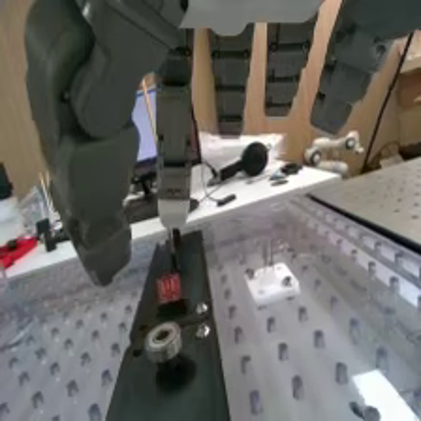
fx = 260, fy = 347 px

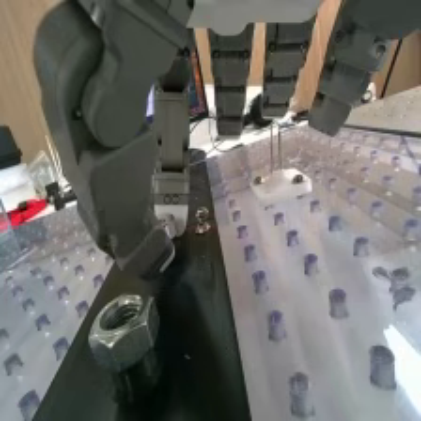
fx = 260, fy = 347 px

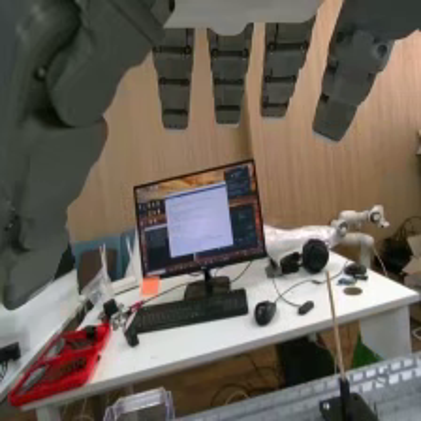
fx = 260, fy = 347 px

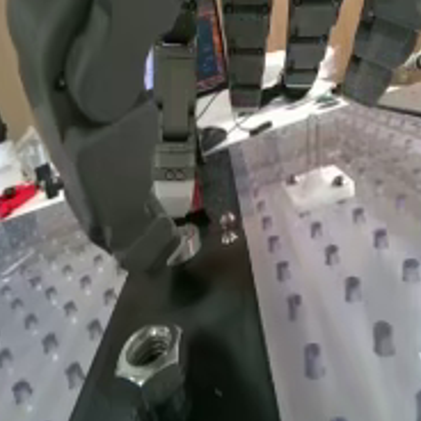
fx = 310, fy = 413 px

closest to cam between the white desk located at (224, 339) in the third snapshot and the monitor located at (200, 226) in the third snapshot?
the white desk
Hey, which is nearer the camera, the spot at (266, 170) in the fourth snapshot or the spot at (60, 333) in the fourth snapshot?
the spot at (60, 333) in the fourth snapshot
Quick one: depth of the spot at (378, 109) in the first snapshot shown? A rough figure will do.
around 2.7 meters
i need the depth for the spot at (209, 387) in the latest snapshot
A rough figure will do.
around 0.1 meters
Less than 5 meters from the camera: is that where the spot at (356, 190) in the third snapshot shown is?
yes
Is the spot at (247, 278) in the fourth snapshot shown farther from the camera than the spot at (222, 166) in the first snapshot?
no
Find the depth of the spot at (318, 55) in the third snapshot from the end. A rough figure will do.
around 2.4 meters
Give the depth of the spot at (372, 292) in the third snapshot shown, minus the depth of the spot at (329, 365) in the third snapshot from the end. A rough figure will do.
0.8 meters
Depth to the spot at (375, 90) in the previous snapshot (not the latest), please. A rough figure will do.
around 2.7 meters
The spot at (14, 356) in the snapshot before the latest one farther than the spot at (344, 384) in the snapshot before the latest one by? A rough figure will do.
around 0.5 meters
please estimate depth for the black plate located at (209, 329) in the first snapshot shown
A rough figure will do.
around 0.2 meters
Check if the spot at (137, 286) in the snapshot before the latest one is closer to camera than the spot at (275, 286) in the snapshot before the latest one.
no
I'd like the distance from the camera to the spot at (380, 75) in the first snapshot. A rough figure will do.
around 2.7 meters
